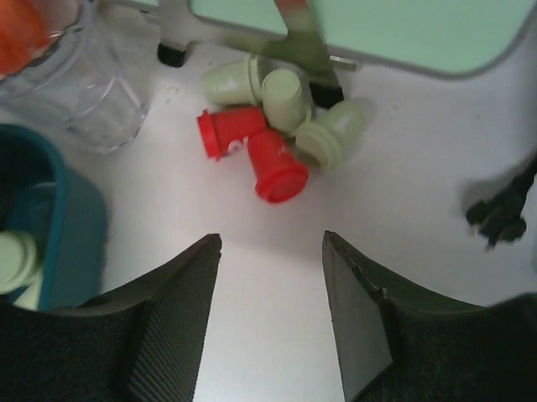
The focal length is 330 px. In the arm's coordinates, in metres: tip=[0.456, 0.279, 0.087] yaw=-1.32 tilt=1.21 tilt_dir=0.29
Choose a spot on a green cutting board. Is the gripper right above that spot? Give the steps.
Green cutting board: at (451, 37)
Where the gripper would land: (274, 265)
Offset right in the image ≈ 0.105 m
Offset up in the image ≈ 0.111 m
Image right, in the arm's axes = (cos(yaw), sin(yaw)) = (cos(-1.32), sin(-1.32)) = (0.248, -0.969)
Image up, in the arm's axes = (-sin(yaw), cos(yaw)) = (0.969, 0.248)
Move = offset right * image right + offset up * image up = 0.105 * (0.248, -0.969) + 0.111 * (0.969, 0.248) = (0.134, -0.074) m
New position = tip + move = (0.456, 0.279) + (0.134, -0.074) = (0.590, 0.205) m
Length of the move = sqrt(0.134^2 + (-0.074)^2) = 0.153 m
Lined up (within 0.02 m)? 0.153 >= 0.02, so no
